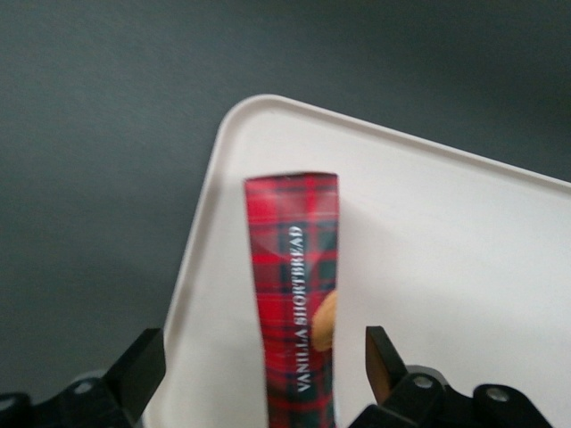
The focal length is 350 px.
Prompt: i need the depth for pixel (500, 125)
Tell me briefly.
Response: 244 mm or so.

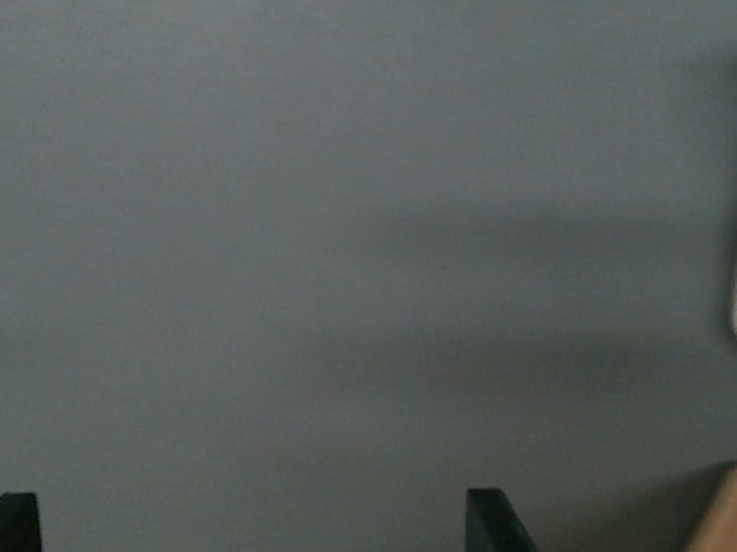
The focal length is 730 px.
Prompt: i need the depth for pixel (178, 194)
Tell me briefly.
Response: 465 mm or so.

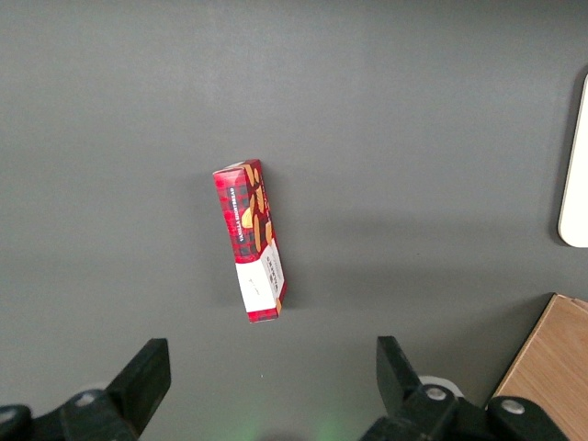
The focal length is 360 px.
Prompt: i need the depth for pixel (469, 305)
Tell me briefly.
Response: 578 mm or so.

